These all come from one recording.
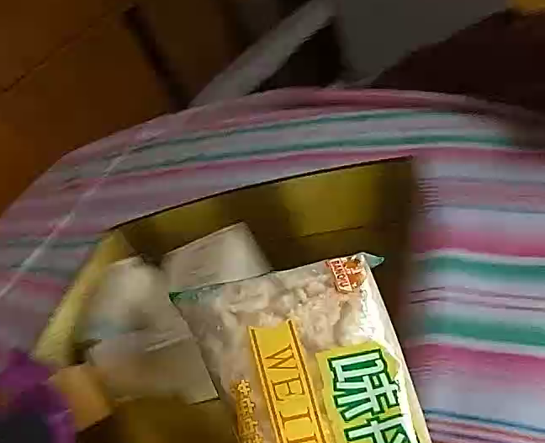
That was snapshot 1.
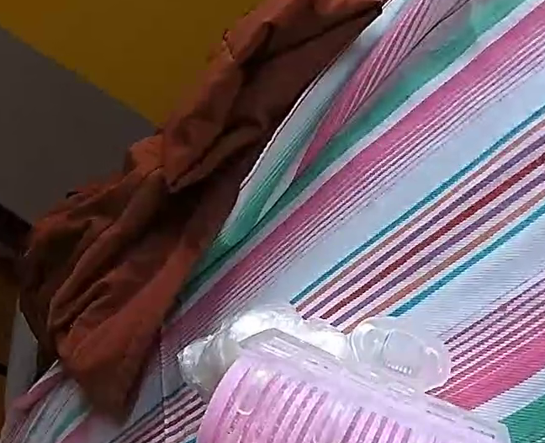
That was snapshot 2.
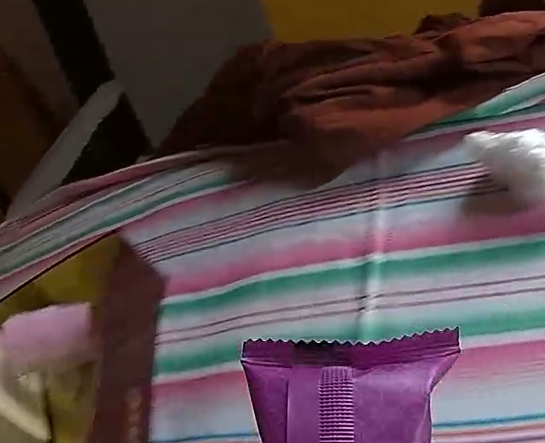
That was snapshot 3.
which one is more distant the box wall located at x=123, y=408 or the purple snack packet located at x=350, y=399 the box wall
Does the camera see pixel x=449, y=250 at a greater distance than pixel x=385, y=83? nope
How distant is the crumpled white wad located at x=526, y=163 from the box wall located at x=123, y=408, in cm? 25.8 centimeters
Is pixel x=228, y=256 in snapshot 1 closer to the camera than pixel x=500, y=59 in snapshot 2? nope
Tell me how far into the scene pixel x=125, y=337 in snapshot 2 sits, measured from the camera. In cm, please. 25.2 centimeters
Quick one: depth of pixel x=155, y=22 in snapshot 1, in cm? 127.9 centimeters
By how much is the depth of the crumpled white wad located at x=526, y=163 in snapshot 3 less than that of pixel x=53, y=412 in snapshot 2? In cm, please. 15.9 centimeters
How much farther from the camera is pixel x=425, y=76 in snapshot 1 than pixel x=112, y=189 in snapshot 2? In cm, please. 36.2 centimeters
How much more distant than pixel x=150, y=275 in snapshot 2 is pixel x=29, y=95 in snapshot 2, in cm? 55.6 centimeters
